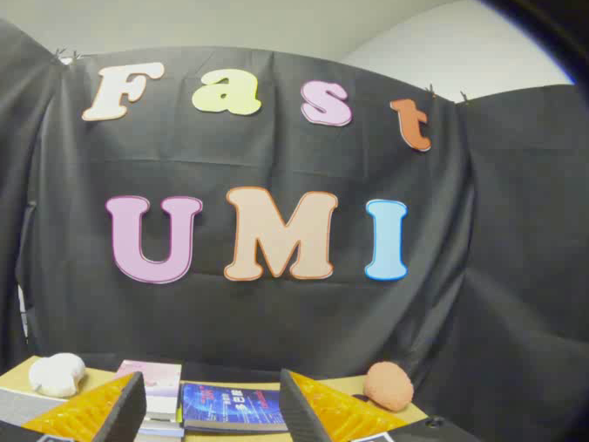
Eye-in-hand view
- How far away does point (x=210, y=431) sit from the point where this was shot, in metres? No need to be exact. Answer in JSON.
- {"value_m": 0.41}
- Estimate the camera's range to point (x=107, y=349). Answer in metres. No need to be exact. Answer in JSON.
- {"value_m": 0.70}
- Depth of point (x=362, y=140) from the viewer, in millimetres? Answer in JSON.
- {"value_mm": 1032}
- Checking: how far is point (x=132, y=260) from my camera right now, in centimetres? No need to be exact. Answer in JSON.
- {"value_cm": 76}
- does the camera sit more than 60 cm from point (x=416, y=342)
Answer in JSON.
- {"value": true}
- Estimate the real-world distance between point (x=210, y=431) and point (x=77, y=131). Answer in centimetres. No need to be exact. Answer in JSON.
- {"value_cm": 110}
